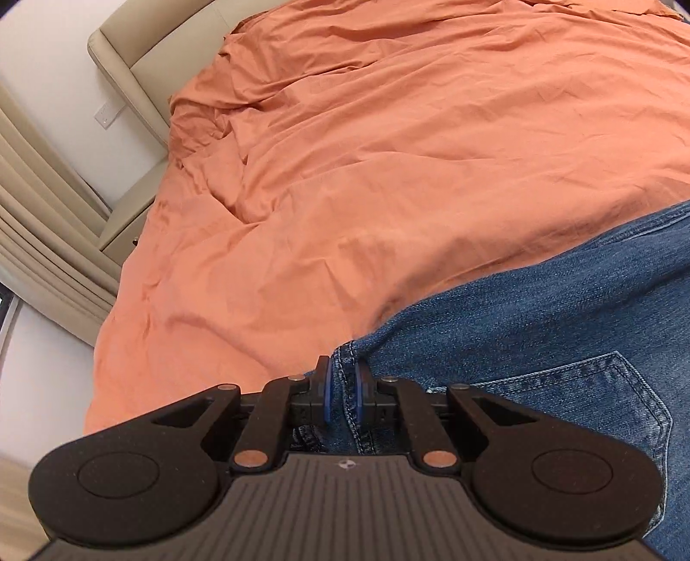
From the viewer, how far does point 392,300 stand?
0.744 feet

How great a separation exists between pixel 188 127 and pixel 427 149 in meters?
0.731

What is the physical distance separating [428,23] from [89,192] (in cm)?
150.2

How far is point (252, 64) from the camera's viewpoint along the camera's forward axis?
0.641 meters

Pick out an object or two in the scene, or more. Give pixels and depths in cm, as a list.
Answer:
- beige headboard (129,56): 75.1 cm
- orange bedspread (388,151): 33.4 cm

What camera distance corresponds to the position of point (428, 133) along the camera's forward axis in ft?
1.082

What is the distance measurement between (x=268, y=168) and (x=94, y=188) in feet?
4.641

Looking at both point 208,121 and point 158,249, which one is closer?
point 158,249

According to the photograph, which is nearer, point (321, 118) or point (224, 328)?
point (224, 328)

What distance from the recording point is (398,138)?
13.51 inches

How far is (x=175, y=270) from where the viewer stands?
1.216 feet

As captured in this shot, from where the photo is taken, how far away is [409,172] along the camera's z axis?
298mm

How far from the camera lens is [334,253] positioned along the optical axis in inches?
10.78

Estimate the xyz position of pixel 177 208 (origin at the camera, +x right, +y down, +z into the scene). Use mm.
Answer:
(-309, -150, 527)

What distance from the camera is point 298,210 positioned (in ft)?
1.089

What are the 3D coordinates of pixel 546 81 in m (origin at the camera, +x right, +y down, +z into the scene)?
(0.274, -0.279, 0.298)

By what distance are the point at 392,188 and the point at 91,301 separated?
1.166 meters

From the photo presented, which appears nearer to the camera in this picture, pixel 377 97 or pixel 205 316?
pixel 205 316
